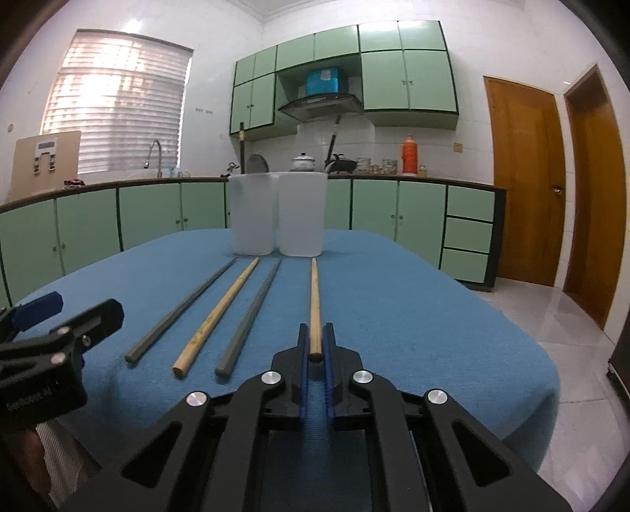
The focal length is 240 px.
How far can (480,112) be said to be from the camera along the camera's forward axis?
1540 mm

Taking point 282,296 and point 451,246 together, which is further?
point 451,246

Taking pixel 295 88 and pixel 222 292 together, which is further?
pixel 295 88

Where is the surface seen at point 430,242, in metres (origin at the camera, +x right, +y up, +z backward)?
(0.852, 0.196, -1.639)

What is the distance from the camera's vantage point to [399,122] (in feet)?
6.046

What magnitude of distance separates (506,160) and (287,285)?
8.154 feet

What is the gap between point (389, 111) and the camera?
160.1 cm

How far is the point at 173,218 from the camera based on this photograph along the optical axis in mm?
1457

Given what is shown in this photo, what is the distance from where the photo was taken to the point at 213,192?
174.7cm

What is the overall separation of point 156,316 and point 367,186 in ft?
5.929

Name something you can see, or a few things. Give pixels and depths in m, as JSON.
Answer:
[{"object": "blue-clothed bench", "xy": [394, 295], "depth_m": 0.215}]

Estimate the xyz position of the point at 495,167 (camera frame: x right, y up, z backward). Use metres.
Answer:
(1.686, 0.942, -1.643)

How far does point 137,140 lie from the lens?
4.689 feet

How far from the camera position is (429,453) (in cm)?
4.9

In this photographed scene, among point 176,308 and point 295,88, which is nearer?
point 176,308

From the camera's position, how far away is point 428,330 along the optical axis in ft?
0.506

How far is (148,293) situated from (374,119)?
7.427 ft

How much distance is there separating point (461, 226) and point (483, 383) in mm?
1743
